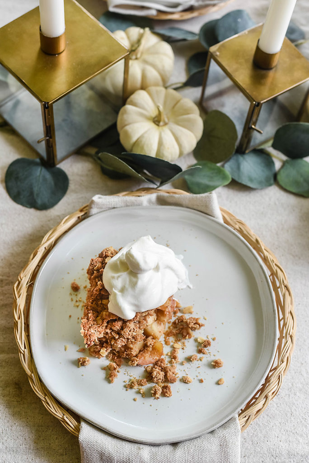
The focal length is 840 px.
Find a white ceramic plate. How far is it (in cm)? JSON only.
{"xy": [209, 296], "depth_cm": 94.8}
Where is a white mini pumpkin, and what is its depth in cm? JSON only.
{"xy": [159, 123], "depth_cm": 103.4}
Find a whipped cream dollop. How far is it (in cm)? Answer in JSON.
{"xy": [142, 276], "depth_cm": 85.3}
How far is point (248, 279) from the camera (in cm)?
95.9
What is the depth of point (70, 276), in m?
0.946
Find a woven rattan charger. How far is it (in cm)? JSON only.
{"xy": [235, 225], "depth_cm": 99.5}
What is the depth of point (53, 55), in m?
0.977
